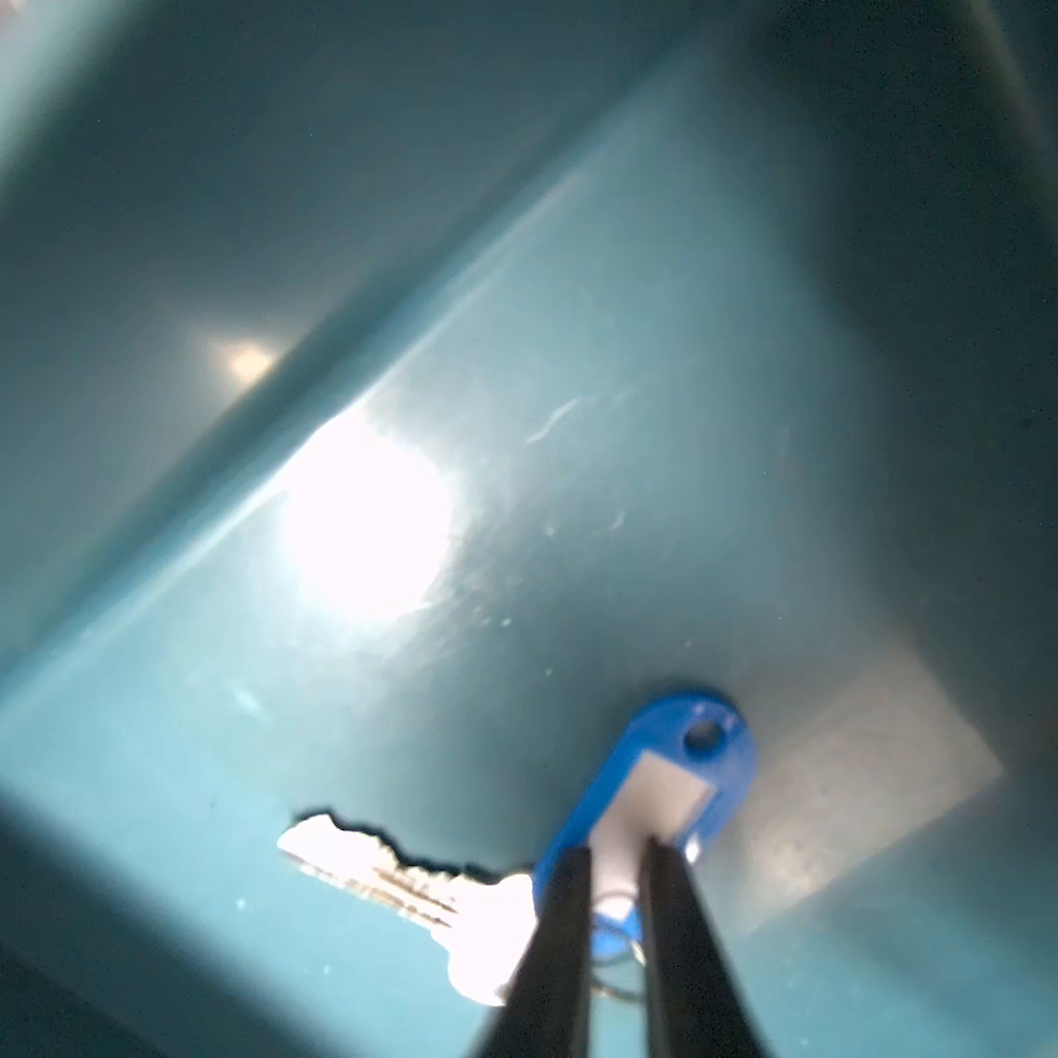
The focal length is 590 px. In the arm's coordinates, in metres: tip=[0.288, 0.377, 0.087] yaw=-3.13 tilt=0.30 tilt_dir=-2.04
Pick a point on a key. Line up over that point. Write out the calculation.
Key: at (478, 916)
Going straight down, the gripper lands at: (618, 872)
Error right in the image ≈ -0.023 m
Error up in the image ≈ -0.011 m
Image right, in the arm's axes = (cos(yaw), sin(yaw)) = (cos(-3.13), sin(-3.13)) = (-1.000, -0.012)
Image up, in the arm's axes = (-sin(yaw), cos(yaw)) = (0.012, -1.000)
Move = error right · image right + error up · image up = -0.023 · (-1.000, -0.012) + (-0.011) · (0.012, -1.000) = (0.023, 0.011) m
New position = tip + move = (0.288, 0.377) + (0.023, 0.011) = (0.311, 0.388) m
Distance to move = √(0.023² + 0.011²) = 0.025 m
Lined up before the move (within 0.02 m)? 0.025 ≥ 0.02, so no
